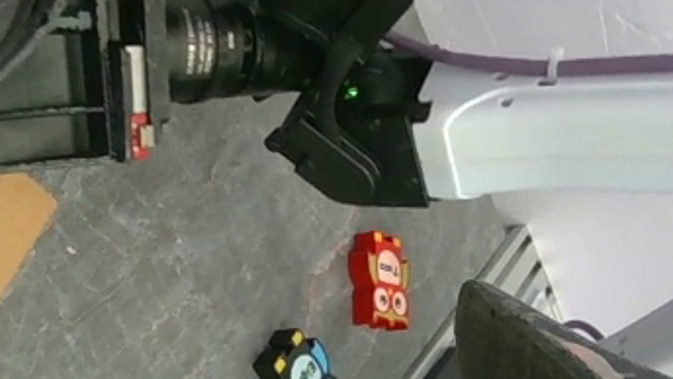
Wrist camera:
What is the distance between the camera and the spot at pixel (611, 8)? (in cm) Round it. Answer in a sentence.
The spot at pixel (611, 8) appears at a camera distance of 76 centimetres.
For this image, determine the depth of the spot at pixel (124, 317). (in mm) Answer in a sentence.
In this image, the depth of the spot at pixel (124, 317) is roughly 455 millimetres.
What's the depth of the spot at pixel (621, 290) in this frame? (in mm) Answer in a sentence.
Seen from the camera, the spot at pixel (621, 290) lies at a depth of 875 millimetres.
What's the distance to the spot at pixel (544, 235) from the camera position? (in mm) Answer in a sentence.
In this image, the depth of the spot at pixel (544, 235) is roughly 889 millimetres.
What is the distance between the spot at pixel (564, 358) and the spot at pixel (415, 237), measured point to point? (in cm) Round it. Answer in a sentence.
The actual distance between the spot at pixel (564, 358) and the spot at pixel (415, 237) is close to 61 centimetres.
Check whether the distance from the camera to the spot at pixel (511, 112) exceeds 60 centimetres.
nope
